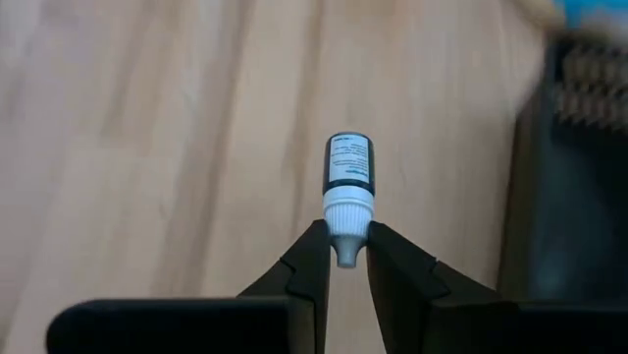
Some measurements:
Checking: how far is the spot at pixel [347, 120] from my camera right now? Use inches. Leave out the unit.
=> 7.6
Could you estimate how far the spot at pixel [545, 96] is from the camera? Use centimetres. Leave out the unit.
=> 16.3
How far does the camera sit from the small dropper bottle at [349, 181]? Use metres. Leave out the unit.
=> 0.110
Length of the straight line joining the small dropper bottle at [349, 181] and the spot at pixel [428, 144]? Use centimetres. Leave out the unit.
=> 9.8
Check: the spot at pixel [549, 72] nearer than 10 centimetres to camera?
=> no
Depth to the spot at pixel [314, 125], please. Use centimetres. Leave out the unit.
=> 19.2
